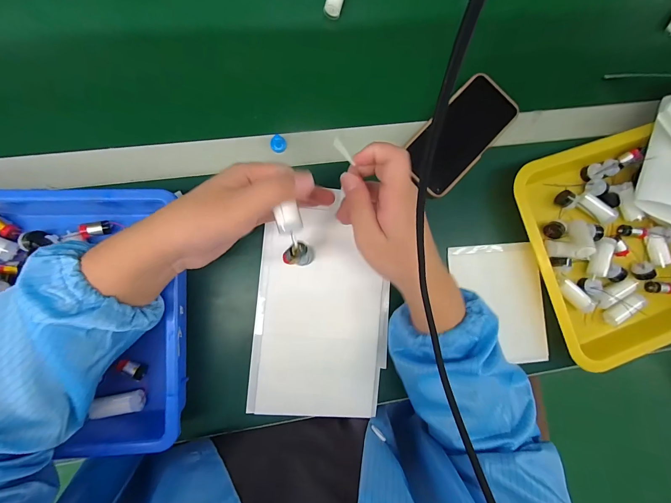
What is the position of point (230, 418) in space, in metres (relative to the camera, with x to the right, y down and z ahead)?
(-0.119, 0.189, 0.356)

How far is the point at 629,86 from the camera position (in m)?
0.433

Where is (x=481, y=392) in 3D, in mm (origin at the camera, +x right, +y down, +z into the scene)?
(143, 138, 310)

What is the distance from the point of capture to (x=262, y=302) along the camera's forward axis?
1.183 feet

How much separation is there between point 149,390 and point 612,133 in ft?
2.108

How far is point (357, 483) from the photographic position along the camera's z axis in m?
0.265

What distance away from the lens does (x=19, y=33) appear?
15.10 inches

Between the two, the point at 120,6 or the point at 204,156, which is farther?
the point at 120,6

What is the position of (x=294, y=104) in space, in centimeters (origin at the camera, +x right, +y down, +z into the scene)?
(-6.9, -25.1, 53.6)

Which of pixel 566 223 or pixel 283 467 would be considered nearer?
pixel 283 467

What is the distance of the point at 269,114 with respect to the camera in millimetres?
545

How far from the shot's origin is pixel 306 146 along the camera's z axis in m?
0.385

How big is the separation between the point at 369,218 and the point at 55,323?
23.8cm

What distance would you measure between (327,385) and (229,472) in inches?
5.24

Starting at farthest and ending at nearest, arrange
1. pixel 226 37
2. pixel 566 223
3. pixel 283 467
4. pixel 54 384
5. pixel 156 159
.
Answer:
pixel 226 37 → pixel 566 223 → pixel 156 159 → pixel 283 467 → pixel 54 384

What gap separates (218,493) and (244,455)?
54 mm

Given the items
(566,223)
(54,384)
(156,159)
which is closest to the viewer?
(54,384)

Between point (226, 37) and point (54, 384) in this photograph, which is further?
point (226, 37)

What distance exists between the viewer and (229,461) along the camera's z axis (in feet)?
0.981

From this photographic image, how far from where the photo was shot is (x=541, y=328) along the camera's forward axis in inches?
15.96

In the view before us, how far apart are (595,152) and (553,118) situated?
0.070 m

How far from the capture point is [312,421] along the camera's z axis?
14.61 inches

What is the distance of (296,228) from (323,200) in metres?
0.076
